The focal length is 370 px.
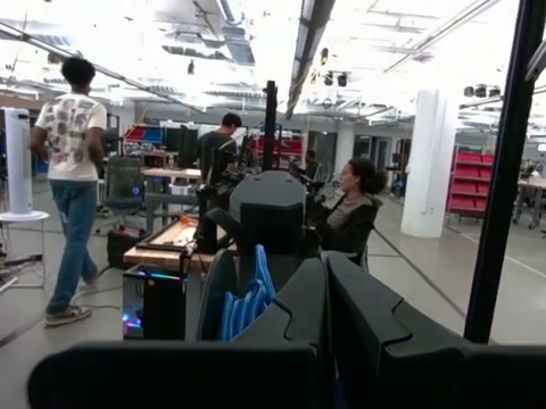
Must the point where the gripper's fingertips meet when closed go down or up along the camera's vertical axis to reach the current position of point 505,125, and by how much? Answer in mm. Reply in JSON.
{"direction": "up", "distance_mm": 154}

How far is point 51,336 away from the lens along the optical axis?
2.562 meters

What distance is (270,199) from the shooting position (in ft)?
0.973

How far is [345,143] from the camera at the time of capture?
551.6 cm

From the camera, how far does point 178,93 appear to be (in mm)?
5552

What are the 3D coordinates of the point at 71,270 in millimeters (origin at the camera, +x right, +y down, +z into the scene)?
(-1545, 511, 2884)

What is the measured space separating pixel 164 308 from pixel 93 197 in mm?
1102

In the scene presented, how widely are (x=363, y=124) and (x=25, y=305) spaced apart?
4.702 m

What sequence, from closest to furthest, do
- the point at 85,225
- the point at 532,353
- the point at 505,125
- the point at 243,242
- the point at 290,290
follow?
the point at 532,353
the point at 290,290
the point at 243,242
the point at 505,125
the point at 85,225

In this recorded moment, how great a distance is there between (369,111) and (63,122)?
4065mm

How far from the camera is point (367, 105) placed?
5.392m

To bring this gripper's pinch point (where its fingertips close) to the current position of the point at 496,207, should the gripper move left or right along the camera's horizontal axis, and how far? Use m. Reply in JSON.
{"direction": "right", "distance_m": 0.370}

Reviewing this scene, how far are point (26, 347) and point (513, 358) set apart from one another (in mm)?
3036

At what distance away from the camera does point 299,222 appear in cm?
29.8

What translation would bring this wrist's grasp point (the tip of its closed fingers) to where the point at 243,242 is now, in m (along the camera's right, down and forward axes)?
(-0.038, 0.011, 0.189)

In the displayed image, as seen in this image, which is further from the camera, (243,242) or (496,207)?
(496,207)

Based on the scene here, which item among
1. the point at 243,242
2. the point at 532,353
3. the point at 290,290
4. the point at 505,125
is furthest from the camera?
the point at 505,125

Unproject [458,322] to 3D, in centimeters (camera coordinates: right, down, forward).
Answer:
(160.5, 101.5, 307.3)

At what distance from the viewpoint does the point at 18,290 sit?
321.1cm

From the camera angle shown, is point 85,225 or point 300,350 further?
point 85,225

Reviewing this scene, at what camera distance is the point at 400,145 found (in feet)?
18.178

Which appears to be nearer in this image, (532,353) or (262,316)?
(532,353)

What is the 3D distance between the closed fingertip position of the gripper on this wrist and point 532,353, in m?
0.076

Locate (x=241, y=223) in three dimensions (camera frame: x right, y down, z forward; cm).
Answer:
(-2.5, 1.5, 30.5)

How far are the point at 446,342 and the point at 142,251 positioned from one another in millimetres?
2309

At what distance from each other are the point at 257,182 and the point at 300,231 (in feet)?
0.187

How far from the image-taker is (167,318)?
2.457m
